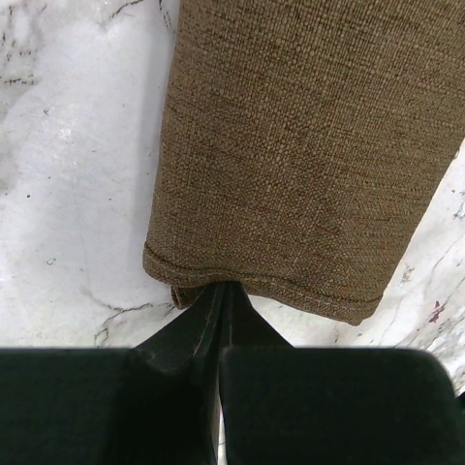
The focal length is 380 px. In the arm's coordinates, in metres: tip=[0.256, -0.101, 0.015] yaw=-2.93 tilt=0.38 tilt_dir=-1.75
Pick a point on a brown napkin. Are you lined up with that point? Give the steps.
Brown napkin: pixel (319, 116)
Going straight down, the gripper lands at: (225, 279)
Offset right in the image ≈ 0.025 m
Offset up in the image ≈ 0.068 m
Image right, in the arm's axes = (cos(yaw), sin(yaw)) = (cos(-2.93), sin(-2.93)) = (-0.978, -0.210)
Image up, in the arm's axes = (-sin(yaw), cos(yaw)) = (0.210, -0.978)
Move = offset right · image right + offset up · image up = 0.025 · (-0.978, -0.210) + 0.068 · (0.210, -0.978) = (-0.010, -0.072) m
Target = tip + move = (0.256, -0.101) + (-0.010, -0.072) = (0.246, -0.173) m
Length of the move = √((-0.010)² + (-0.072)²) = 0.073 m
Lined up (within 0.02 m)? 0.073 ≥ 0.02, so no
